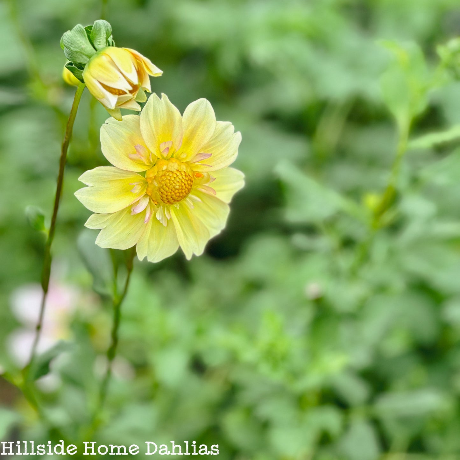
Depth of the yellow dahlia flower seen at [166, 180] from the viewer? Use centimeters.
34.2 centimeters, roughly.
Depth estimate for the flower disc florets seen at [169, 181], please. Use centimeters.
34.2 centimeters from the camera.
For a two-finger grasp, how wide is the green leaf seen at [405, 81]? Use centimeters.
My estimate is 2.8 centimeters.
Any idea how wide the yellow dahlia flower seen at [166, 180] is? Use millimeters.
Something like 74 millimeters.
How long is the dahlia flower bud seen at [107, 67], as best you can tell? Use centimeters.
About 4.2 centimeters, I think.
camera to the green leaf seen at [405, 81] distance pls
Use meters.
About 0.449 meters.
